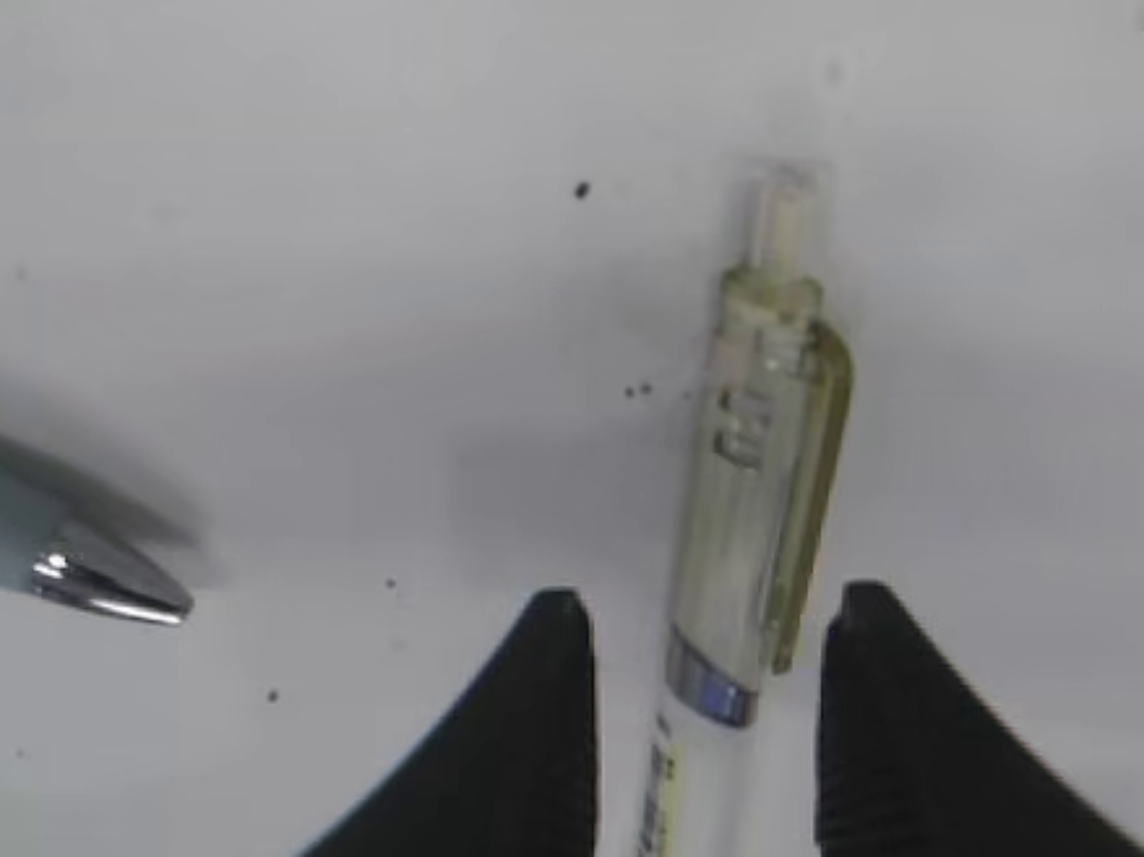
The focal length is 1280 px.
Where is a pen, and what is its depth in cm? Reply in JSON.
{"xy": [730, 590], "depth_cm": 14.4}
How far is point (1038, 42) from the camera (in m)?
0.129
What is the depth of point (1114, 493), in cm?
14.8
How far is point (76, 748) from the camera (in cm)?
16.0
